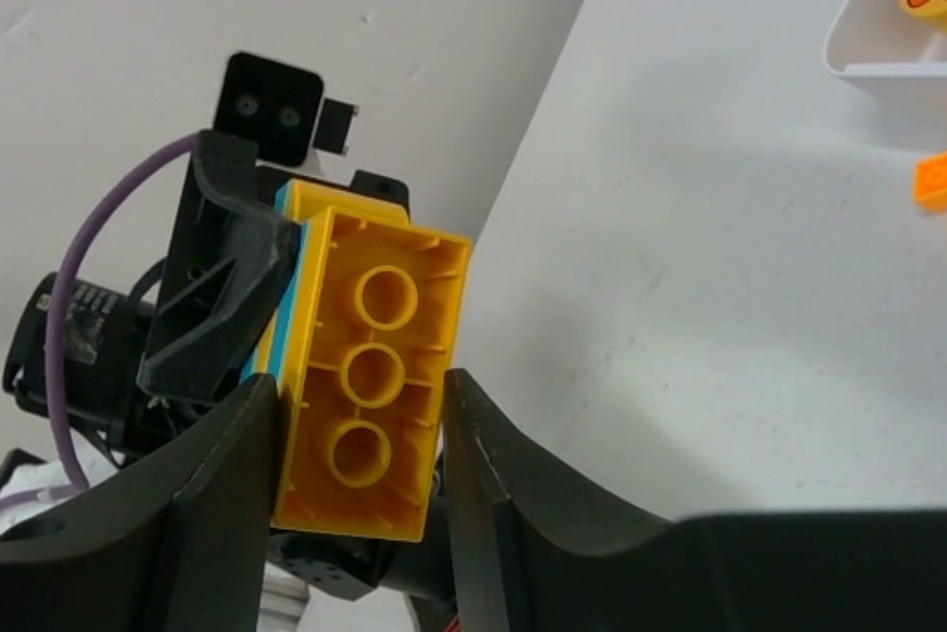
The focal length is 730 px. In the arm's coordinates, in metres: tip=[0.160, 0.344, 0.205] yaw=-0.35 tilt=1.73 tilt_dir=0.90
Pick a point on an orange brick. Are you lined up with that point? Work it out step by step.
Orange brick: at (940, 176)
Where the gripper would land, going straight down: (362, 384)
Offset right in the image ≈ 0.088 m
Offset up in the image ≈ 0.111 m
Image right, in the arm's axes = (cos(yaw), sin(yaw)) = (cos(-0.35), sin(-0.35)) = (0.939, -0.343)
Image up, in the arm's axes = (-sin(yaw), cos(yaw)) = (0.343, 0.939)
Move = offset right × image right + offset up × image up = 0.088 × (0.939, -0.343) + 0.111 × (0.343, 0.939) = (0.121, 0.074) m
New position = tip + move = (0.160, 0.344) + (0.121, 0.074) = (0.281, 0.418) m
Length of the move = √(0.121² + 0.074²) = 0.142 m
Lined up (within 0.02 m)? 0.142 ≥ 0.02, so no
